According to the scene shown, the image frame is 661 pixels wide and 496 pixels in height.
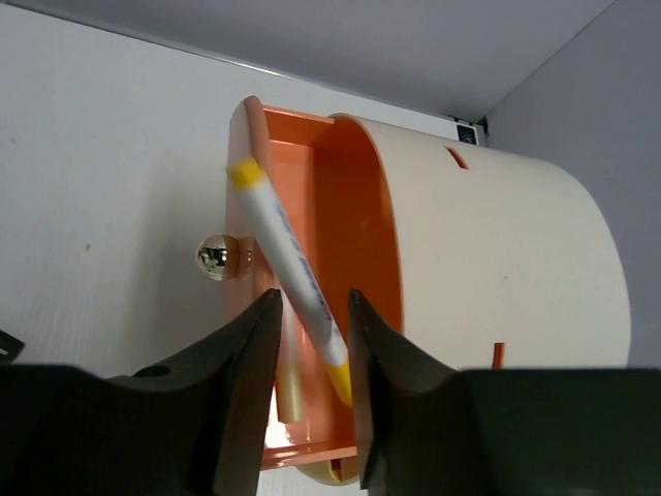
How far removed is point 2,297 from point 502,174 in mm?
387

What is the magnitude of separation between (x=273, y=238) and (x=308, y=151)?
0.14 metres

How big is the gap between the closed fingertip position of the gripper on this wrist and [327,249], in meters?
0.11

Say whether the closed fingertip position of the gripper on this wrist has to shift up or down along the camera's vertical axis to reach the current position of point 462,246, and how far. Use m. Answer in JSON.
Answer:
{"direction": "up", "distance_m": 0.020}

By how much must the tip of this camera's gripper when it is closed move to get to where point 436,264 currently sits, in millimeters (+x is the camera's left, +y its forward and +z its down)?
(-54, 35, -12)

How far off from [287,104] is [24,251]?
32.1 centimetres

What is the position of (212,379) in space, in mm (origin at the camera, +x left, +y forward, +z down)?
(20, 68, 21)

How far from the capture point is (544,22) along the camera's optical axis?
50.0 centimetres

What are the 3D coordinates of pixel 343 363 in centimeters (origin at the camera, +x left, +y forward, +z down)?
(-0.5, 16.7, 4.5)

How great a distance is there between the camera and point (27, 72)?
39.2 cm

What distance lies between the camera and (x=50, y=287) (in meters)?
0.34

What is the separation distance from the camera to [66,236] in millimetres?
358

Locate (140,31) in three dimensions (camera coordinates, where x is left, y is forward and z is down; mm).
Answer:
(227, 479, -267)

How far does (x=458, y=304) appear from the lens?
185mm

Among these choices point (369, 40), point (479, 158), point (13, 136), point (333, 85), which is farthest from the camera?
point (333, 85)

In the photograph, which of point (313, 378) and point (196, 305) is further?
point (196, 305)

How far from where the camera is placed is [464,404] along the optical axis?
3.3 centimetres

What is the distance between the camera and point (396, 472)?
6.2cm

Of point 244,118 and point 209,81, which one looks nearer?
point 244,118

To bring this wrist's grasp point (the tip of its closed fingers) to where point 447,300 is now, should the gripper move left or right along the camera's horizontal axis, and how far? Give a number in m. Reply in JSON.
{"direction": "right", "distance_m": 0.059}

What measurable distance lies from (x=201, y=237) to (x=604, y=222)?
33.8cm

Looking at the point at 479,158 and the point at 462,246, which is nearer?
the point at 462,246

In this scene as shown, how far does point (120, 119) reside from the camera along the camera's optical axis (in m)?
0.41

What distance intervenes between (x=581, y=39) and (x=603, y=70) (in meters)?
0.06

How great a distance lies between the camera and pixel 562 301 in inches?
8.41

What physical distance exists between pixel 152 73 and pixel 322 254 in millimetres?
337

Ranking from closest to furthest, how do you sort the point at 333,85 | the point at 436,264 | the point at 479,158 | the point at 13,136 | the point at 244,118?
the point at 436,264
the point at 244,118
the point at 479,158
the point at 13,136
the point at 333,85
